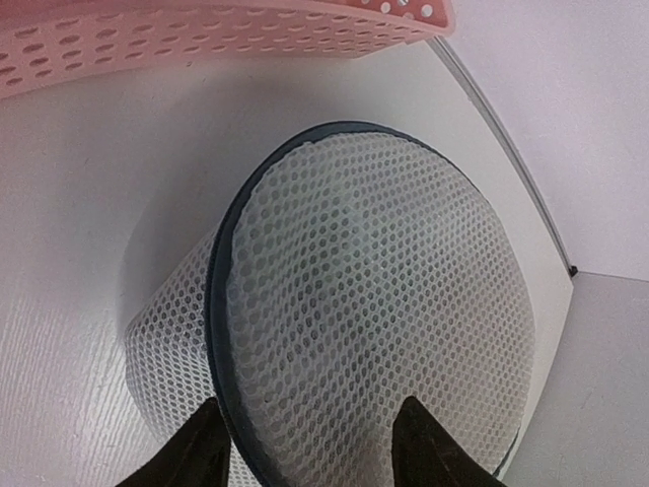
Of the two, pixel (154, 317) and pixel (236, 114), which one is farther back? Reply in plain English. Pixel (236, 114) is more distant.
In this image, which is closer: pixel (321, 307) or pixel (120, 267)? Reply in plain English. I'd say pixel (321, 307).
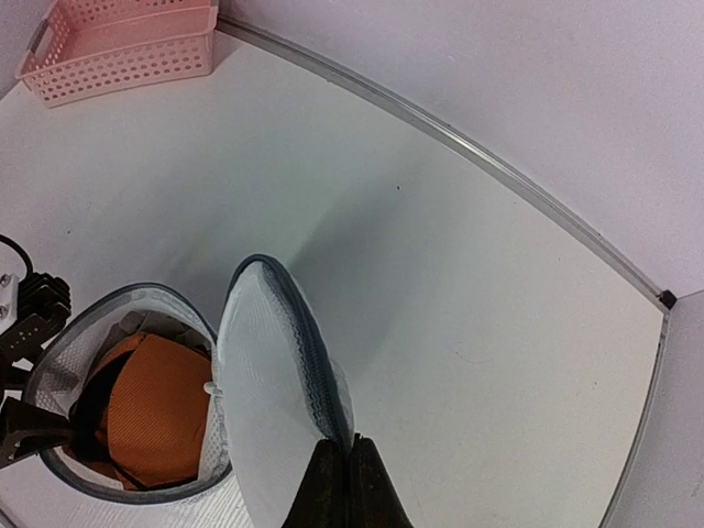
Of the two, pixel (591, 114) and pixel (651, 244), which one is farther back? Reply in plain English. Pixel (651, 244) is more distant.
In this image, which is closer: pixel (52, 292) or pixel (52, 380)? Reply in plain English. I'd say pixel (52, 292).
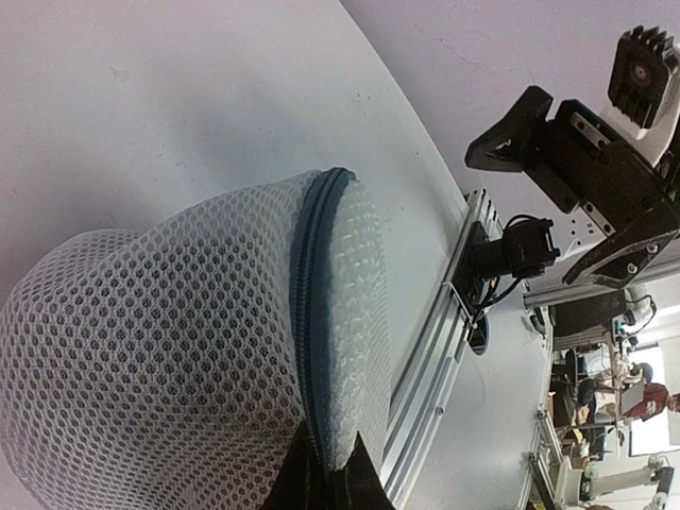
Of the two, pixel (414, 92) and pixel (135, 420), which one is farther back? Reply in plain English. Pixel (414, 92) is more distant.
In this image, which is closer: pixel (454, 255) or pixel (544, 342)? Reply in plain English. I'd say pixel (454, 255).
